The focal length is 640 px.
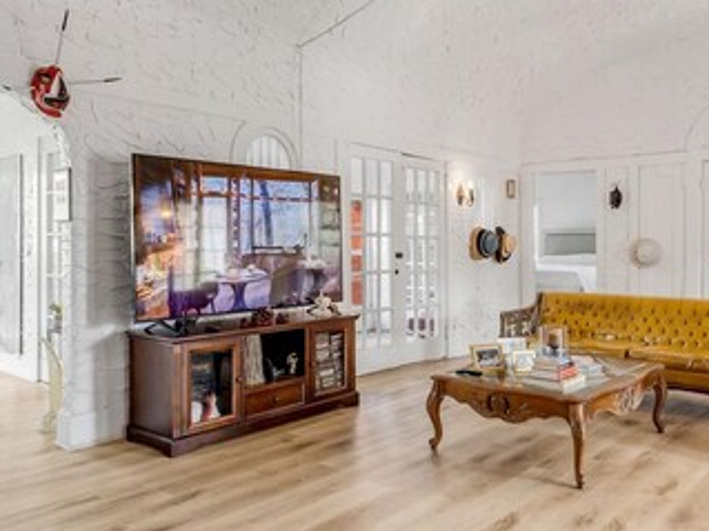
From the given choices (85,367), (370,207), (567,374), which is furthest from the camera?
(370,207)

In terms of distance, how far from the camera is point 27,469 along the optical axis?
3.52 meters

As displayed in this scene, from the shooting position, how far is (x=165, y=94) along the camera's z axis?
4.25m

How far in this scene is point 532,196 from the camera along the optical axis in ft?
24.2

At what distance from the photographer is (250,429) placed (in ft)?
13.4

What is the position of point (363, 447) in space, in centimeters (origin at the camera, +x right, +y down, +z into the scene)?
(6, 105, 376)

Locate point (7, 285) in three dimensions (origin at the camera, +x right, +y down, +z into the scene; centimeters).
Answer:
(-317, 18, 609)

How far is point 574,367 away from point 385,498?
1.20 m

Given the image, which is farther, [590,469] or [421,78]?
[421,78]

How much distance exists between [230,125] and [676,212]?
4569 mm

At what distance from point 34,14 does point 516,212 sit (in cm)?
534

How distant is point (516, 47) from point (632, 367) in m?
3.46

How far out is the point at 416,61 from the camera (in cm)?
577

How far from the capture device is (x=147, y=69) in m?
4.16

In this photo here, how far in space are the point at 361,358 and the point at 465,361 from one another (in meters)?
1.37

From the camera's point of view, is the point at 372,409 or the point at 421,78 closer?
the point at 372,409

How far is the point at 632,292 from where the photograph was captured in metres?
6.76

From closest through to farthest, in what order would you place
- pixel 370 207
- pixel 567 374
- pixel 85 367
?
pixel 567 374, pixel 85 367, pixel 370 207

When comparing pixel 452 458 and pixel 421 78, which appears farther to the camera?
pixel 421 78

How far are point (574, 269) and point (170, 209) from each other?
5266 mm

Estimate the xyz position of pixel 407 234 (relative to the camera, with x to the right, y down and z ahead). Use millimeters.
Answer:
(535, -308, 6220)

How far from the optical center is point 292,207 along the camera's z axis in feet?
15.1

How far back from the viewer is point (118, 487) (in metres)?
3.23
